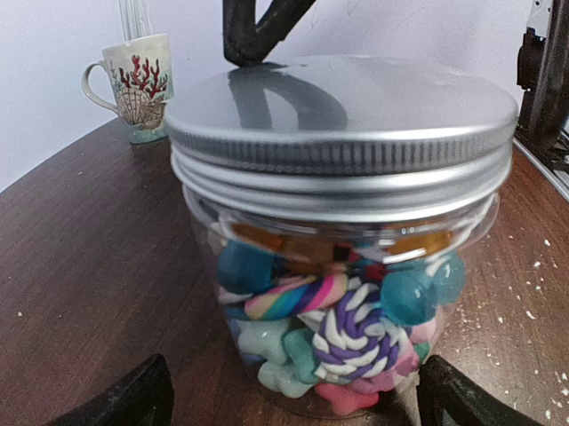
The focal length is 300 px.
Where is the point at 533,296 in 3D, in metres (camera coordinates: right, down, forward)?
(0.139, 0.043, 0.129)

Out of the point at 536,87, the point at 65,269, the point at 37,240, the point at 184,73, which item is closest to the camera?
the point at 65,269

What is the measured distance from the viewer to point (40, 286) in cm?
15.5

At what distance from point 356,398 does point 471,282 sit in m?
0.11

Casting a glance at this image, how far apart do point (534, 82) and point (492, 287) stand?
1.084 feet

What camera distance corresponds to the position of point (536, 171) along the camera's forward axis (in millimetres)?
253

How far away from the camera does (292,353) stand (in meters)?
0.07

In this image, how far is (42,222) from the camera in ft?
0.73

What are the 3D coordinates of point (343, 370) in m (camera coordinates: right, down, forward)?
(0.013, 0.037, 0.068)

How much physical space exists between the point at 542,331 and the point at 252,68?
0.18 metres

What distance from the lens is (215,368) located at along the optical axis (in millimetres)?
116

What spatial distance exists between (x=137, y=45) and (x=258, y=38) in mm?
292

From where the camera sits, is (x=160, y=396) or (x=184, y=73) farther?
(x=184, y=73)

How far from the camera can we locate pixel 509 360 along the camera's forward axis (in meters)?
0.10

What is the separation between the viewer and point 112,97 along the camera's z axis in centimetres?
53.6

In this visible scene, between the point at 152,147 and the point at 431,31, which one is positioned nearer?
the point at 152,147

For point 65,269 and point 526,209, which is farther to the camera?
point 526,209

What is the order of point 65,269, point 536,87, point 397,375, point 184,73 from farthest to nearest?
point 184,73 > point 536,87 > point 65,269 > point 397,375

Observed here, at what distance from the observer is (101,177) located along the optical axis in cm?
28.7

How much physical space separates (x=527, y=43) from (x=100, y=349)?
49.7 centimetres

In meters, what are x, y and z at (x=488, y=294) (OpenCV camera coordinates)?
(0.108, 0.039, 0.137)

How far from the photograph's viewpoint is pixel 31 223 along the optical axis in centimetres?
22.2

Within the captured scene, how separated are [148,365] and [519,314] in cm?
17.2
